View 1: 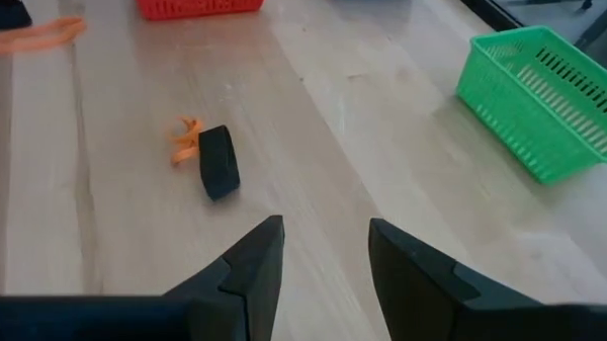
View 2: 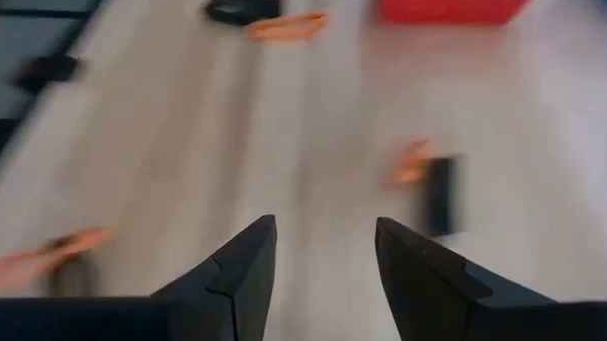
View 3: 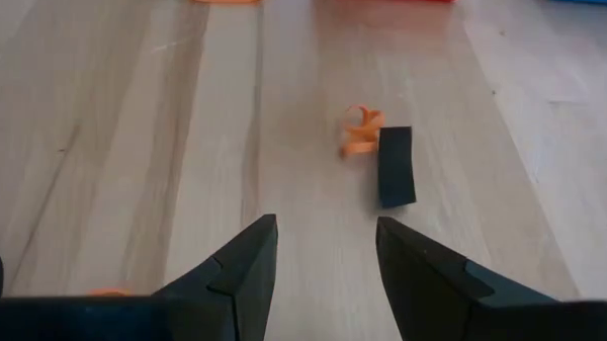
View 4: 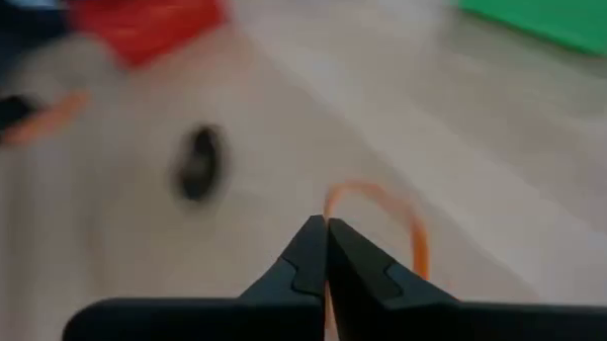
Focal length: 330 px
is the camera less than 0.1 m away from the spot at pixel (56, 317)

No

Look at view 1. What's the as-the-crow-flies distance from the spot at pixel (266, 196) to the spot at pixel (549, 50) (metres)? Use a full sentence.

The distance from the spot at pixel (266, 196) to the spot at pixel (549, 50) is 0.331 m.

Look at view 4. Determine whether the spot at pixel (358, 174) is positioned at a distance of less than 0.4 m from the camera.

Yes

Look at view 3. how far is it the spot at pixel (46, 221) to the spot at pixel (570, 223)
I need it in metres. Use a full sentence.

Going straight from the spot at pixel (46, 221) to the spot at pixel (570, 223) covers 0.319 m.

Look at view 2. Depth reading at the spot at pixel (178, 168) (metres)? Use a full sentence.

The spot at pixel (178, 168) has a depth from the camera of 0.235 m.

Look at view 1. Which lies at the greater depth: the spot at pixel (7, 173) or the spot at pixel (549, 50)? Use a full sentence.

Out of the spot at pixel (7, 173) and the spot at pixel (549, 50), the one further from the camera is the spot at pixel (549, 50).

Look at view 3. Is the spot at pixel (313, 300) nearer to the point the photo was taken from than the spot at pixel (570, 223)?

Yes

